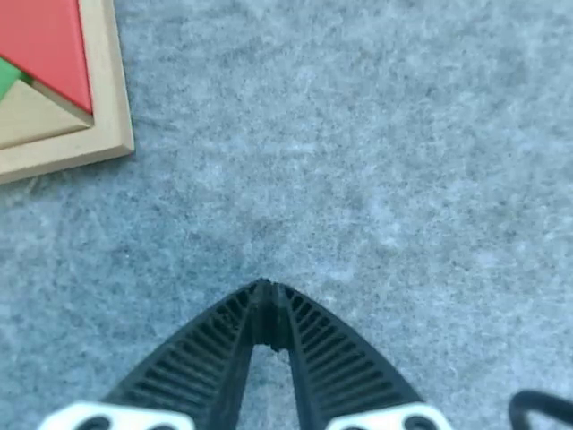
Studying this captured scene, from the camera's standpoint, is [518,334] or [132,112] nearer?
[518,334]

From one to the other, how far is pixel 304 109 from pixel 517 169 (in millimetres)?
76

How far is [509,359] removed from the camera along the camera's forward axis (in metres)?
0.129

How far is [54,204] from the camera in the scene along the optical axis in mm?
149

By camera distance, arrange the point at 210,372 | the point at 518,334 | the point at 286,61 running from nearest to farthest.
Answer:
the point at 210,372 < the point at 518,334 < the point at 286,61

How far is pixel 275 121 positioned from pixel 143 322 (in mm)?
85

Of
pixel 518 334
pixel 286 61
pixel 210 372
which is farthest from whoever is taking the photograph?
pixel 286 61

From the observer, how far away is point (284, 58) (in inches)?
5.93

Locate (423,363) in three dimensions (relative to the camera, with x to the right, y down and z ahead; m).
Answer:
(0.040, 0.048, 0.131)

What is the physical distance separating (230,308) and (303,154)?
6.1 centimetres

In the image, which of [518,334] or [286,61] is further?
[286,61]

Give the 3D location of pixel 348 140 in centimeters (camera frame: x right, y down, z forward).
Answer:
(1.8, -2.7, 14.4)

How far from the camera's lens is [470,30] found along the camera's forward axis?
0.147 meters

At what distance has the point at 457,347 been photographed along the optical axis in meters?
0.131

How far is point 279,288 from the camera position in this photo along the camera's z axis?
12.2 centimetres

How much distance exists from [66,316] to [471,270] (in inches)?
5.50

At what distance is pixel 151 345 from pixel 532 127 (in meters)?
0.150

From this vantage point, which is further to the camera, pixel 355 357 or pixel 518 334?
pixel 518 334

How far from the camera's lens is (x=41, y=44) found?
14.7 centimetres

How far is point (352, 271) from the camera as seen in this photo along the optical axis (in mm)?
137

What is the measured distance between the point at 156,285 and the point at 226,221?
3.3 centimetres

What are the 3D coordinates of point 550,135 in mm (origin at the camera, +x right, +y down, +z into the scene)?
(86, -27, 139)

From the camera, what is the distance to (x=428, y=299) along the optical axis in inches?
5.27
